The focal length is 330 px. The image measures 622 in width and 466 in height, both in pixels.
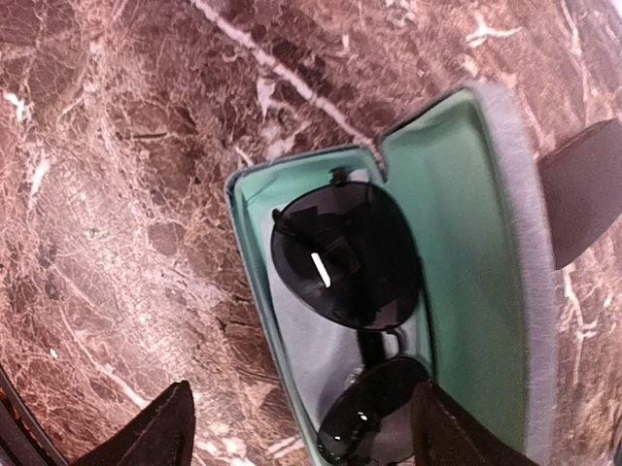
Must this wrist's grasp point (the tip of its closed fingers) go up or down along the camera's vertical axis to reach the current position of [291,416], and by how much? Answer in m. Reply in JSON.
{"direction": "down", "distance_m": 0.039}

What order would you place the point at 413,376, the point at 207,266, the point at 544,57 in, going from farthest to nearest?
the point at 544,57 > the point at 207,266 > the point at 413,376

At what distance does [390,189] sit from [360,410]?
93 millimetres

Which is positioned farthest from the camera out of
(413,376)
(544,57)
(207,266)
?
(544,57)

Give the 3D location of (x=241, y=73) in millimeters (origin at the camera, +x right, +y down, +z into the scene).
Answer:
(-30, -79, 150)

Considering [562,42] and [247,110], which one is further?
[562,42]

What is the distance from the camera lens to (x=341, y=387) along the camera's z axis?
5.57 inches

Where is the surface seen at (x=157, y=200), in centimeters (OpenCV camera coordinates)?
(-6.6, -1.5, 14.2)

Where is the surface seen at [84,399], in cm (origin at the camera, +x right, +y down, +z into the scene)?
(-11.2, 8.5, 13.1)

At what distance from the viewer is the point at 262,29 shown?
152mm

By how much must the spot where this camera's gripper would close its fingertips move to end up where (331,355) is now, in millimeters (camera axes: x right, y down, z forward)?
(13, 3, 49)

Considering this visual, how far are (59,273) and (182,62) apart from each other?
0.396 feet

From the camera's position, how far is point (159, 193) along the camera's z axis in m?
0.14

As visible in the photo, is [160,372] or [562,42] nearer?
[160,372]

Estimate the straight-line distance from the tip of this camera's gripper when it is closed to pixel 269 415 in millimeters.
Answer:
67

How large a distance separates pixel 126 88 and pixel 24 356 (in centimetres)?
15.0

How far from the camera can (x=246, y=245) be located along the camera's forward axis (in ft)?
0.45

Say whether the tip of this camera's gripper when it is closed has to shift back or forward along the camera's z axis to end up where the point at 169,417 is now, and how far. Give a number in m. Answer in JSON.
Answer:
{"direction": "back", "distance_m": 0.017}

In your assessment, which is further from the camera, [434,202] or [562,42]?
[562,42]

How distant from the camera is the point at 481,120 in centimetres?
7.7

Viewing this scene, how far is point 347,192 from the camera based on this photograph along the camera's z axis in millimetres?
124

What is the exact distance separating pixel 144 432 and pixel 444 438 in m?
0.08

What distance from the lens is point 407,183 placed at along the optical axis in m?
0.13

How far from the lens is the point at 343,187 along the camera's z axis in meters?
0.12

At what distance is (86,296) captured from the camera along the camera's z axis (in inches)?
5.28

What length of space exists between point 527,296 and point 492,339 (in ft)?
0.10

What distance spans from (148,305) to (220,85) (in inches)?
4.31
